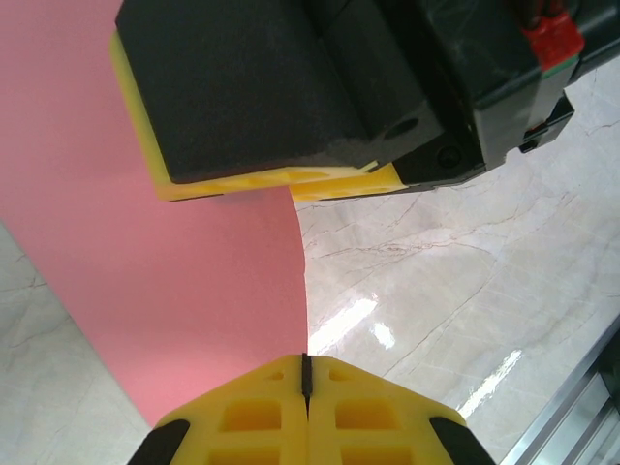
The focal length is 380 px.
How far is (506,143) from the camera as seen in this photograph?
80mm

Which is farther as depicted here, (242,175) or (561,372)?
(561,372)

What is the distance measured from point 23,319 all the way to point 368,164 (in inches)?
5.31

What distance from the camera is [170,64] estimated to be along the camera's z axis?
2.68 inches

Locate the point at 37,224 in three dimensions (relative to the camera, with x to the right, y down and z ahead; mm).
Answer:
(-97, -3, 136)

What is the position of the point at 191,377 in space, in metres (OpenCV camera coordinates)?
(-0.046, 0.059, 0.155)

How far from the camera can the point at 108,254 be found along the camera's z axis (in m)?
0.145

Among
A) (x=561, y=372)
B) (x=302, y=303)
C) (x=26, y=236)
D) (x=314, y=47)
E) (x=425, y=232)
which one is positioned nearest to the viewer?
(x=314, y=47)

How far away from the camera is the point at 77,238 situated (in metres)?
0.141

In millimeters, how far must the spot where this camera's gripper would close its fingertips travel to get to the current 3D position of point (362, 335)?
100

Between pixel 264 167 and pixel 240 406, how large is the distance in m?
0.044

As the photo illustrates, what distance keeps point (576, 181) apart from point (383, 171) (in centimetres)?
22.8

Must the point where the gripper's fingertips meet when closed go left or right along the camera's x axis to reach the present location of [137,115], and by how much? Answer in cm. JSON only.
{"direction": "left", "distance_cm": 3.3}

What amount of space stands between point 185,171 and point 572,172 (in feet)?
0.925

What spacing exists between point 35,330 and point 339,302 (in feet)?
0.404

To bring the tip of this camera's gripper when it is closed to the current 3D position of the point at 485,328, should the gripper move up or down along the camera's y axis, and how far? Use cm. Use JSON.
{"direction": "down", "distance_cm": 2.0}

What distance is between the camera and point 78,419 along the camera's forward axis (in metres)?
0.138

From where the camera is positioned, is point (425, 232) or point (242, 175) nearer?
point (242, 175)

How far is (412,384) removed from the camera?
0.198 metres

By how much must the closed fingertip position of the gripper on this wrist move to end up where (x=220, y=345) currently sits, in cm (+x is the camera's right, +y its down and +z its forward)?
(-3.6, 1.2, 6.7)

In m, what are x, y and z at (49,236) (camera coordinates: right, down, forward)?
(-0.093, 0.001, 0.138)

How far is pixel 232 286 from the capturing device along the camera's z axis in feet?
0.535

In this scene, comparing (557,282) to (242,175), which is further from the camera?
(557,282)

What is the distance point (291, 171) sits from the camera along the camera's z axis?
7.5 cm

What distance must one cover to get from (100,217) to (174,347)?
0.192ft

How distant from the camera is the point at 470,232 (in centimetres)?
21.9

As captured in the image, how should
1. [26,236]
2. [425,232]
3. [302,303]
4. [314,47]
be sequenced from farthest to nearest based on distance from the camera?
[425,232], [302,303], [26,236], [314,47]
